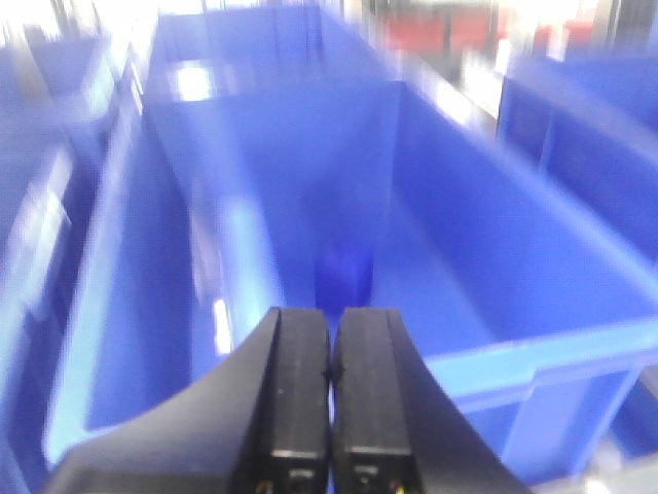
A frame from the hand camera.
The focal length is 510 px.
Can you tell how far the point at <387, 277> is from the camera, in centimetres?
The depth is 58.2 centimeters.
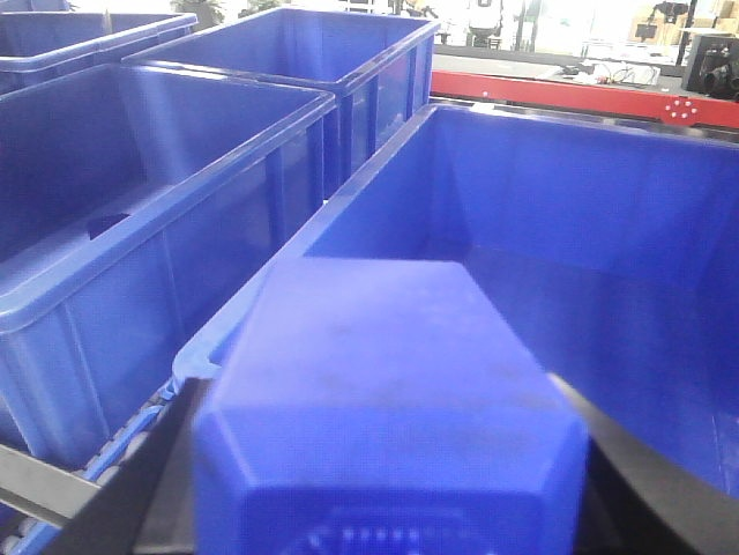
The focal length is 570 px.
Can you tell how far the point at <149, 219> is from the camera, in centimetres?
The depth is 42.1 centimeters.
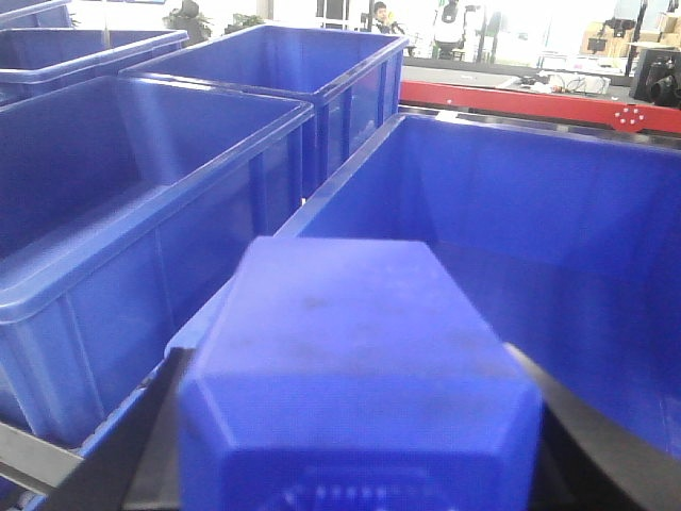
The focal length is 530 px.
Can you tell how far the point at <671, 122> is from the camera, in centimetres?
The depth is 122.3 centimeters.
